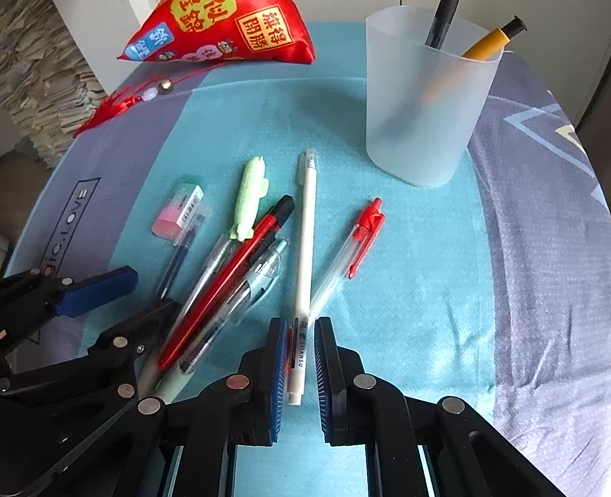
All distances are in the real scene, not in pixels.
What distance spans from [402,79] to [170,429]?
0.16 meters

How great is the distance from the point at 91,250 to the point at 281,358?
18.6 centimetres

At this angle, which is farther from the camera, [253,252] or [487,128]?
[487,128]

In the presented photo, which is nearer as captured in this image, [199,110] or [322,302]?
[322,302]

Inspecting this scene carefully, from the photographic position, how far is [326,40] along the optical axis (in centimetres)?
28.0

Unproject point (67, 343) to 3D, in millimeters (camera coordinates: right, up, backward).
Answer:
(-170, -68, -148)

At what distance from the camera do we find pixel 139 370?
13.6 cm

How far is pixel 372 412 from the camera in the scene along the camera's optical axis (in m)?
0.07

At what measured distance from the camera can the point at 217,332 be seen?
141 millimetres

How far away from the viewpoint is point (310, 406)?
124 mm

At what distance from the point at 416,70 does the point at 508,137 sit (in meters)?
0.14

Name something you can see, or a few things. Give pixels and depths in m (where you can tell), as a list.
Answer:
- yellow pen (494,40): 0.092 m
- red-clipped clear pen (351,244)
- black pen (447,0)
- frosted pen cup (426,103): 0.119 m
- white pen (307,249): 0.155 m

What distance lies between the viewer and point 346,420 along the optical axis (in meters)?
0.07

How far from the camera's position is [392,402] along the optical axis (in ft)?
0.22

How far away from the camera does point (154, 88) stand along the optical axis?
0.28 m

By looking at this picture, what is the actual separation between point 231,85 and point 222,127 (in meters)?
0.07

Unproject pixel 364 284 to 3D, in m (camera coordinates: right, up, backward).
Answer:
(0.031, -0.019, -0.150)
